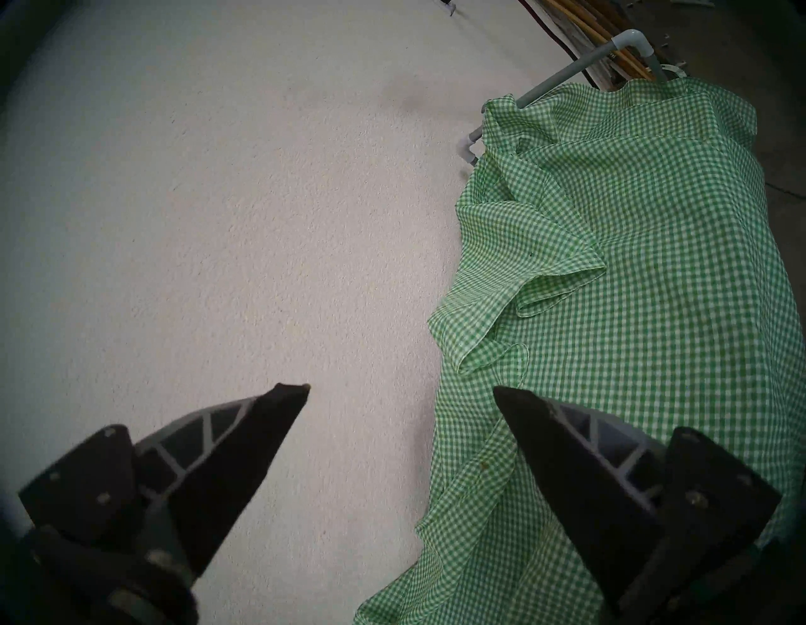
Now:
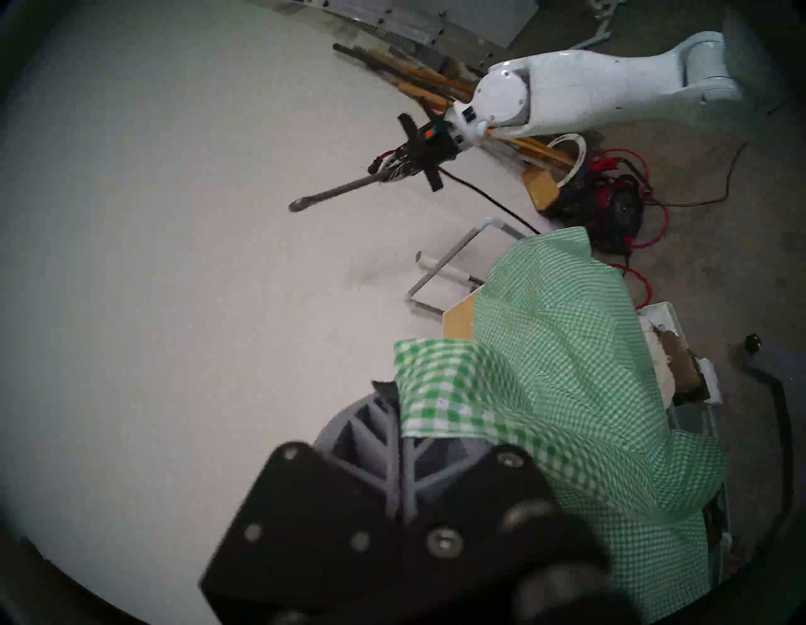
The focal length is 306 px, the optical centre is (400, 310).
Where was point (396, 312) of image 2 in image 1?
[438, 166]
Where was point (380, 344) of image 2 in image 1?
[410, 201]
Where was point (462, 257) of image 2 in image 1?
hidden
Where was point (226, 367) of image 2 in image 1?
[163, 160]
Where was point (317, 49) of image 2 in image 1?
out of view
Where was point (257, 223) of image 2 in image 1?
out of view
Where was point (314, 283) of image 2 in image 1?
[333, 85]
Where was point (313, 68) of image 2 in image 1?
out of view
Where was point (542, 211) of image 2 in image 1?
hidden
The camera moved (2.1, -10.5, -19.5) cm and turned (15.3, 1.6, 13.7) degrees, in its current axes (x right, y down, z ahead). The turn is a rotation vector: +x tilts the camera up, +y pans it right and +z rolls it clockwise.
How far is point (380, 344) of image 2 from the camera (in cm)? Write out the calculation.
In image 1: (410, 201)
Lens distortion: small
Without the rotation = (410, 201) rotated by (-15.3, -1.6, -13.7) degrees = (386, 288)
Shift in y = 288 - 344 = -56 px
Pixels from centre = 288 - 310 = -22 px
Depth = (focal length * move down - pixels from centre * move ahead) / shift = (306 * (-10.5) - (-22) * (-19.5)) / (-56) = (-3213 - 429) / (-56) = -3642 / (-56) = 65.0 cm
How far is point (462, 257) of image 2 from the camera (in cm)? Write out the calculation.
In image 1: hidden, so can't triangulate
Depth: about 92.9 cm
